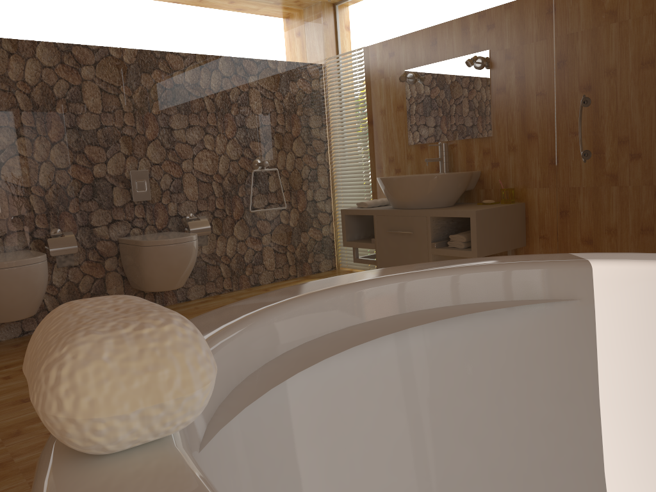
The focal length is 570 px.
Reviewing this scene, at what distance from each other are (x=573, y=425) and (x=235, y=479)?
529mm

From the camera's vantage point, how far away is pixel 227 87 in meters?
4.09

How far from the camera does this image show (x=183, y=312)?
145 inches

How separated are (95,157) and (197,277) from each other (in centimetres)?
106

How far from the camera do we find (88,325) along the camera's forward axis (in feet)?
1.09

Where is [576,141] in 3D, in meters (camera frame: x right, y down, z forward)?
(1.06, -0.45, 2.42)

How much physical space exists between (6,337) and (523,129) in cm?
326

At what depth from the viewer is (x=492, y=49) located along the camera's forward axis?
3.46 meters

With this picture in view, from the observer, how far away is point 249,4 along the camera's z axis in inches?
164

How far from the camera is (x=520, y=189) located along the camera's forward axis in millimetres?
3451

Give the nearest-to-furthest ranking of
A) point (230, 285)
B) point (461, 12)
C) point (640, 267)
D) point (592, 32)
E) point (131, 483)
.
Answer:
point (131, 483)
point (640, 267)
point (592, 32)
point (461, 12)
point (230, 285)

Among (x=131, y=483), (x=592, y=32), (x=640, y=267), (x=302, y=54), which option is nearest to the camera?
(x=131, y=483)

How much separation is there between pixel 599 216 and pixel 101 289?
9.46ft

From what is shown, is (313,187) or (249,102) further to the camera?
(313,187)

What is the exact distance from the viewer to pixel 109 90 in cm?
357

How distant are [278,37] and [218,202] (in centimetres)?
136

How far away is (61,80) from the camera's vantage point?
3389 mm

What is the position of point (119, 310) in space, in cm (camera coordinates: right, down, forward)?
(-13, 4, 36)

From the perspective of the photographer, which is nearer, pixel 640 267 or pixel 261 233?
pixel 640 267

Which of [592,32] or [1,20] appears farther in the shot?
[1,20]

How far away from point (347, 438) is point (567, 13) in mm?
2245

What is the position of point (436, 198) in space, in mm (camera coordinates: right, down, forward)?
(661, -291, 3458)

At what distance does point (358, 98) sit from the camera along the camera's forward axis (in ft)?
14.5
